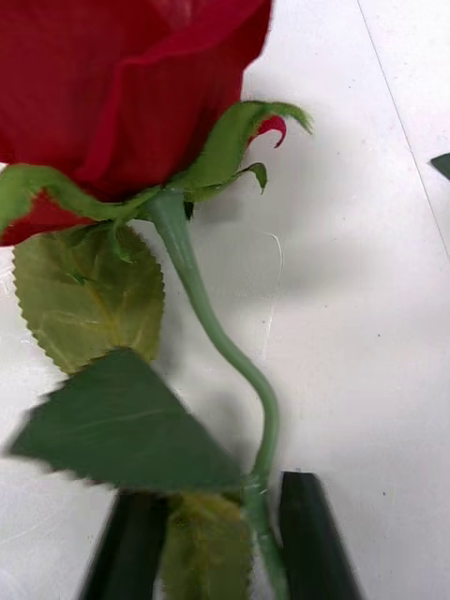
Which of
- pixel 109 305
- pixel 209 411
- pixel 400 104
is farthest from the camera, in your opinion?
pixel 400 104

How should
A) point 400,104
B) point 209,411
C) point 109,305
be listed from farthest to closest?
point 400,104 → point 209,411 → point 109,305

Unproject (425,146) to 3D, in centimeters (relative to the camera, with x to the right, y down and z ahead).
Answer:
(7.2, -5.5, 13.0)

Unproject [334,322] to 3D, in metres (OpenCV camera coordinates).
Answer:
(0.036, 0.007, 0.118)

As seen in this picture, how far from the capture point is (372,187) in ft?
0.42

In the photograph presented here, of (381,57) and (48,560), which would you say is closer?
(48,560)

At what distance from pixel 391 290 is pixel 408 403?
3.7cm

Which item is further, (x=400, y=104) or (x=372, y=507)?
(x=400, y=104)

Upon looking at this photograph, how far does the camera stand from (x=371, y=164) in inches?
5.05

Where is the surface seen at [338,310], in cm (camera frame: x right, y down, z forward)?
(3.7, 0.3, 11.9)

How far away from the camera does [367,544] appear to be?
0.11 m

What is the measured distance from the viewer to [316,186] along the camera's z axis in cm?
12.6

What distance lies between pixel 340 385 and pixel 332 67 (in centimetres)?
11.4

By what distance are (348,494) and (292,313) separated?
0.187 feet

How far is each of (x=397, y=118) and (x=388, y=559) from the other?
5.71 inches

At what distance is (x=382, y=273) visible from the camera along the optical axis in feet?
0.40

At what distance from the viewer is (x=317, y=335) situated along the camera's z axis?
0.12 m

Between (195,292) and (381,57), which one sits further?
(381,57)

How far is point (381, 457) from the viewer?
11.2cm

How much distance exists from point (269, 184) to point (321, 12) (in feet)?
0.24

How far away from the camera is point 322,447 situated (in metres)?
0.11

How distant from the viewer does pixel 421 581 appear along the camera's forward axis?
0.11m
